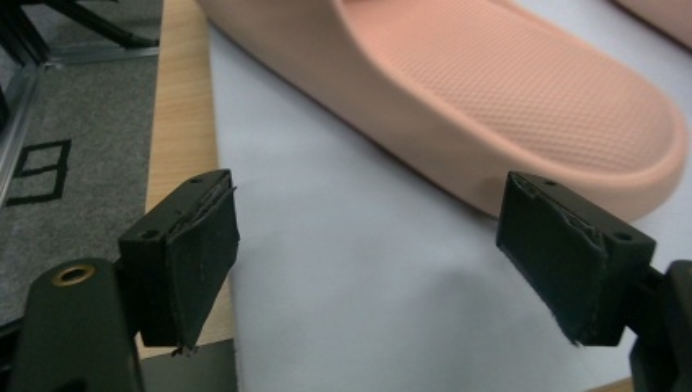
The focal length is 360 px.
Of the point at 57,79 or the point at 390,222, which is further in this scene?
the point at 57,79

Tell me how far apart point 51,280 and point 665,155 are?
0.508 feet

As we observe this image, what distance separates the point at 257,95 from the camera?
0.499ft

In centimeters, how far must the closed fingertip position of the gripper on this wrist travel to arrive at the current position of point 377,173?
2.5

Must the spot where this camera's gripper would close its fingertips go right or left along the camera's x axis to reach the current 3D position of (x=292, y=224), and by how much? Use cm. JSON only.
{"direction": "left", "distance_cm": 2.2}

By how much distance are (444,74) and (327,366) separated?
9.7 cm

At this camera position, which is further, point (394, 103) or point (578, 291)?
point (394, 103)

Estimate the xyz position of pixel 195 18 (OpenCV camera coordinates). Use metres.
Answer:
(-0.087, -0.102, 0.202)

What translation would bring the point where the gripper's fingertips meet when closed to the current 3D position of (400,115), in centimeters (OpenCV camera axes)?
(1.3, -2.2, 1.0)

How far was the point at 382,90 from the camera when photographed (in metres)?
0.119

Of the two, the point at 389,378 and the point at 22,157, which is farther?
the point at 22,157

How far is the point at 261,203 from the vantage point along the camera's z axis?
122 mm

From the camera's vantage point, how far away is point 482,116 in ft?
0.358

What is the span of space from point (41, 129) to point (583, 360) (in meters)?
1.316

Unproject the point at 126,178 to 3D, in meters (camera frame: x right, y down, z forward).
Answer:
(-0.571, -0.045, 0.915)

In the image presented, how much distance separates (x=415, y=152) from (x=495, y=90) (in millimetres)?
32

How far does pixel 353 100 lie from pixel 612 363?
109mm

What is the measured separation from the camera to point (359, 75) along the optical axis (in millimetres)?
123

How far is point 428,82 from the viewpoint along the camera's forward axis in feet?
0.375

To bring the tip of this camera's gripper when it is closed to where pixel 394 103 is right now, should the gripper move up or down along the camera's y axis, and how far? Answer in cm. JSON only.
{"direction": "up", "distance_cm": 2.6}

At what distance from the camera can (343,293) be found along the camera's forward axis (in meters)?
0.107

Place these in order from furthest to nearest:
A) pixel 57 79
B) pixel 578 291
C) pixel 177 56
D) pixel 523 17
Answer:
pixel 57 79, pixel 177 56, pixel 523 17, pixel 578 291

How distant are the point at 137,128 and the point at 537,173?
1.139 metres

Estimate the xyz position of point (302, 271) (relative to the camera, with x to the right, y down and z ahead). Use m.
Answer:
(-0.013, 0.023, 0.110)

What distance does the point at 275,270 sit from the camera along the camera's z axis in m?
0.109

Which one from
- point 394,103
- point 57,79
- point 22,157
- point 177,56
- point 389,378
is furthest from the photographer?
point 57,79

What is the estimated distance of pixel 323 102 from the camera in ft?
0.464
